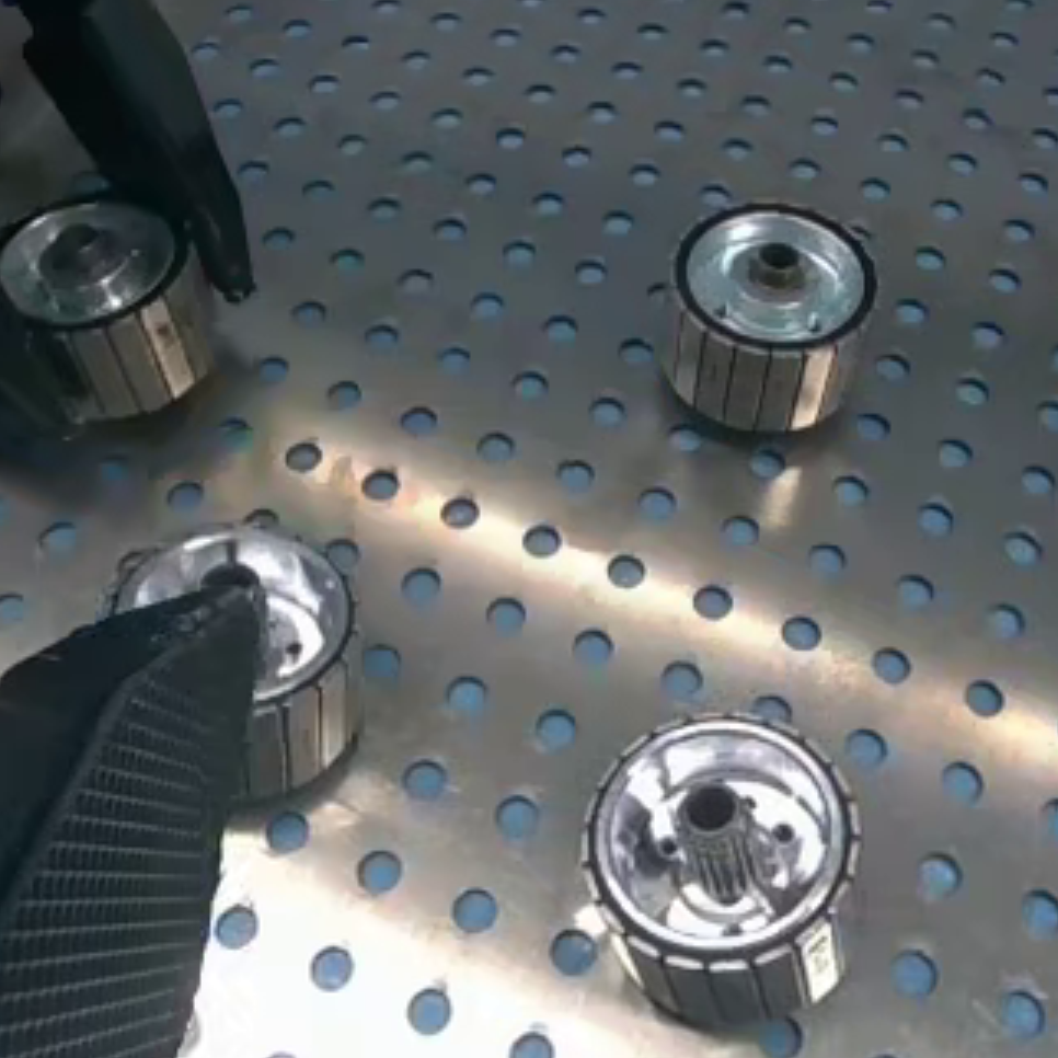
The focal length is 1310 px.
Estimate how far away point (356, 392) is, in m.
0.260
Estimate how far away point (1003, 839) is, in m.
0.211
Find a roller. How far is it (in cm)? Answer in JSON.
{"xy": [717, 862], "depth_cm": 18.0}
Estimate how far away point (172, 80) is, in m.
0.238
